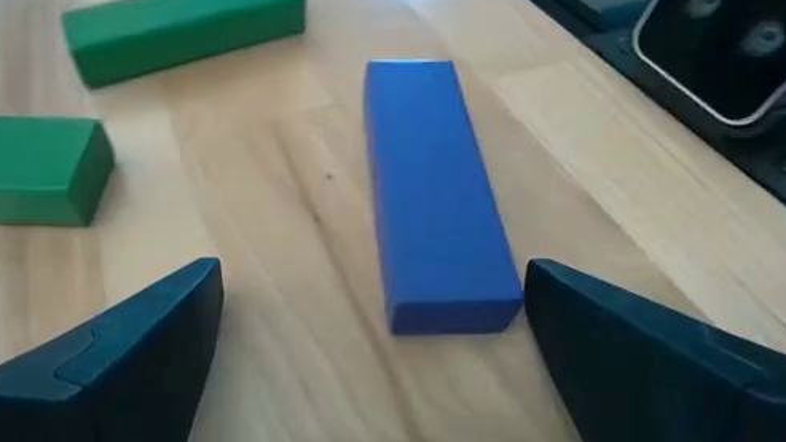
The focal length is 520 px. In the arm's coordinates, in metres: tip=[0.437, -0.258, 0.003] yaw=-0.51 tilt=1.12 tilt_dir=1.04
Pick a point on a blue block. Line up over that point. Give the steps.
Blue block: at (437, 195)
Going straight down, the gripper lands at: (372, 290)
Offset right in the image ~ 0.015 m
Offset up in the image ~ 0.018 m
Image right, in the arm's axes = (cos(yaw), sin(yaw)) = (cos(-0.51), sin(-0.51)) = (0.873, -0.488)
Image up, in the arm's axes = (-sin(yaw), cos(yaw)) = (0.488, 0.873)
Move = offset right * image right + offset up * image up = 0.015 * (0.873, -0.488) + 0.018 * (0.488, 0.873) = (0.022, 0.008) m
Goal = tip + move = (0.437, -0.258) + (0.022, 0.008) = (0.459, -0.250) m
Length of the move = sqrt(0.022**2 + 0.008**2) = 0.023 m
Lined up before moving (within 0.02 m)? 0.023 >= 0.02, so no
